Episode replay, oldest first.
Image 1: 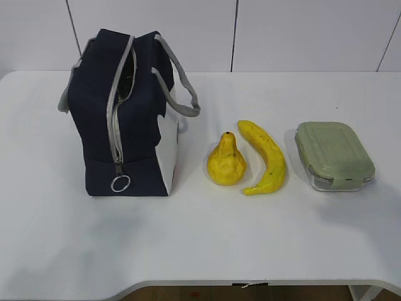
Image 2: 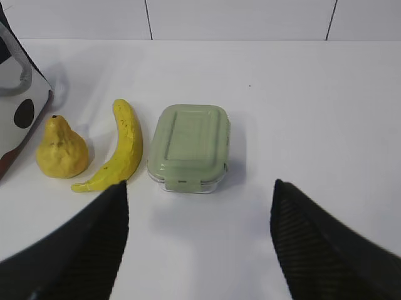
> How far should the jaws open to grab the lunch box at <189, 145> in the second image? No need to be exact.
About 11 cm
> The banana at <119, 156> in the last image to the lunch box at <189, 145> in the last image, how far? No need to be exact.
About 10 cm
